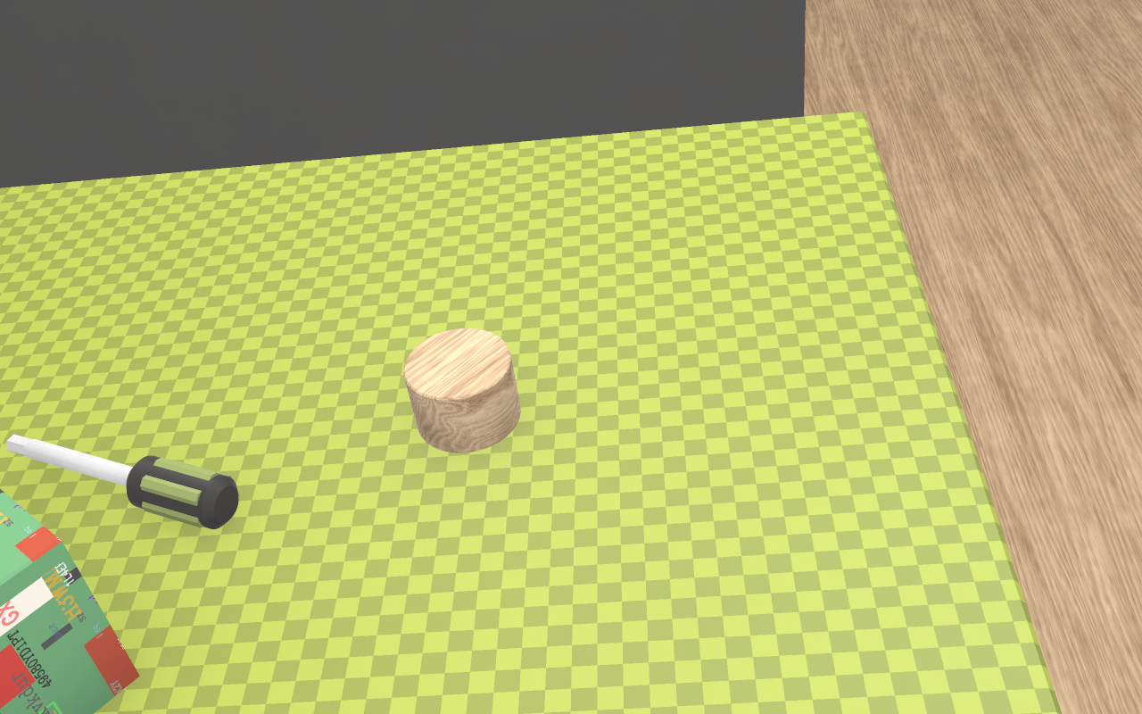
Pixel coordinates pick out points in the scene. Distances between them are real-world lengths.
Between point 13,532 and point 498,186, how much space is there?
0.308 metres

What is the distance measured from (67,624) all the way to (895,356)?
1.023ft

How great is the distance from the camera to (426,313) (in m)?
0.536

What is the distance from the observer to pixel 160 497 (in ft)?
1.459

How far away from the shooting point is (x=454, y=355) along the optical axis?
46.7cm

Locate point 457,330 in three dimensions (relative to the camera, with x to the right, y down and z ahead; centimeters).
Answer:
(-4.4, -1.0, 47.8)

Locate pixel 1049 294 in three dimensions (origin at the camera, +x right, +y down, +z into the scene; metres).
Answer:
(0.693, -0.091, 1.775)

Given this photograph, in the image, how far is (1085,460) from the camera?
152.8cm

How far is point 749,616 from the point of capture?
39.6 cm

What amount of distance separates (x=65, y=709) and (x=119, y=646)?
0.024m

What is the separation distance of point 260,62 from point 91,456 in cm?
55.4

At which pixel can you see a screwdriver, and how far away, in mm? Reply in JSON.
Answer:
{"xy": [149, 482], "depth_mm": 446}

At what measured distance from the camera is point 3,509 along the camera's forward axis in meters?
0.372

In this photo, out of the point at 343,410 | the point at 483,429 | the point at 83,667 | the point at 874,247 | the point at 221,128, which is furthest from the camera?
the point at 221,128

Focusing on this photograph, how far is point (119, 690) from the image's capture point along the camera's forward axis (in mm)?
399

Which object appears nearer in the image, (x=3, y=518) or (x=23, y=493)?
(x=3, y=518)

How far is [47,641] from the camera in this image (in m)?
0.370

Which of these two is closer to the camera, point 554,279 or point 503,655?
point 503,655
